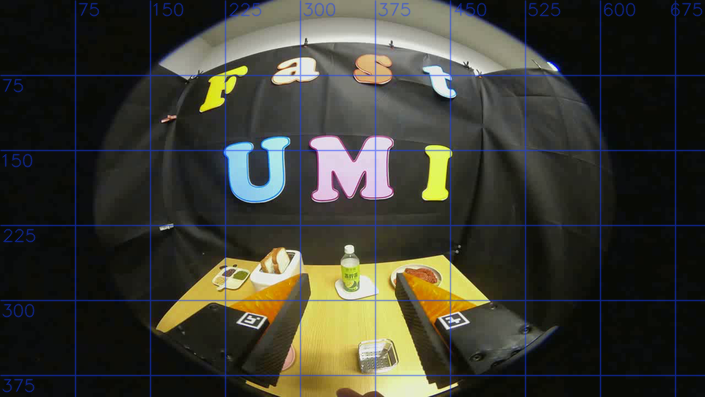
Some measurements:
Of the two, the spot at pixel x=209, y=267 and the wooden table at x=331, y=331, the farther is the spot at pixel x=209, y=267.
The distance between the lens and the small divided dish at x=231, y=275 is 0.602 metres.
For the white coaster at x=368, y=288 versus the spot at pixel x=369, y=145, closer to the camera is the white coaster at x=368, y=288.
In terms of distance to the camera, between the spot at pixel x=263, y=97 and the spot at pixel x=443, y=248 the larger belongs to the spot at pixel x=443, y=248.
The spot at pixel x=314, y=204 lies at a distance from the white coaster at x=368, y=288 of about 0.455 metres.
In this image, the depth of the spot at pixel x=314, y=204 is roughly 0.775 metres.
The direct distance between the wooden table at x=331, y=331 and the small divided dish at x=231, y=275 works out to 0.536 metres.
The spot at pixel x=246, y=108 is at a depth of 0.629 metres.
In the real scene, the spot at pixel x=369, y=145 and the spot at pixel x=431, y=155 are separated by 0.300 metres, point to point.
